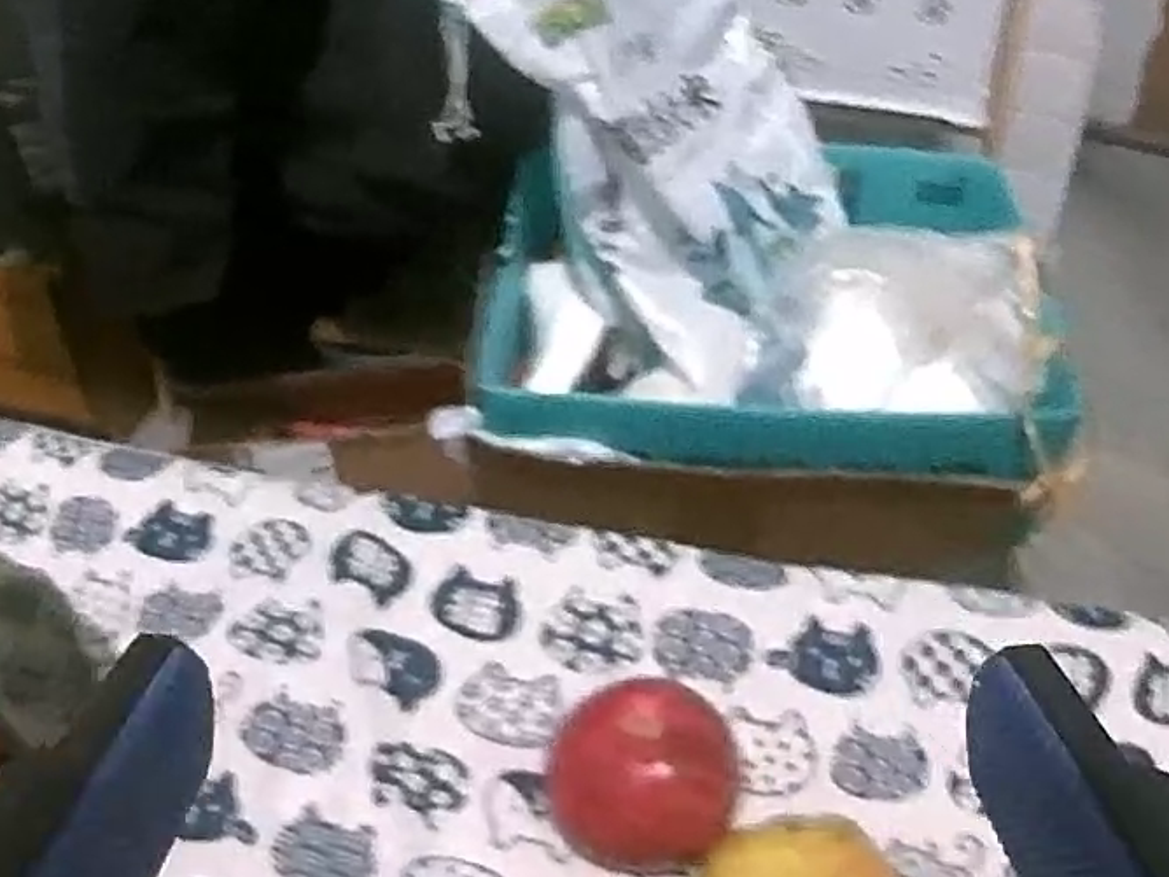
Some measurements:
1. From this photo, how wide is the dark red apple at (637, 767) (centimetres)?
6.7
